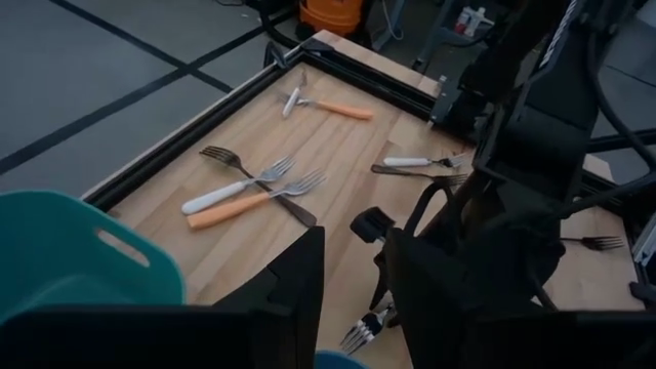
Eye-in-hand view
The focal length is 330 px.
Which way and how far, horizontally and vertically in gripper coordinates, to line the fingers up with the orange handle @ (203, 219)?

You'd move 171 millimetres to the left and 125 millimetres down.

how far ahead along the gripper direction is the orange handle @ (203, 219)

About 282 millimetres along the axis.

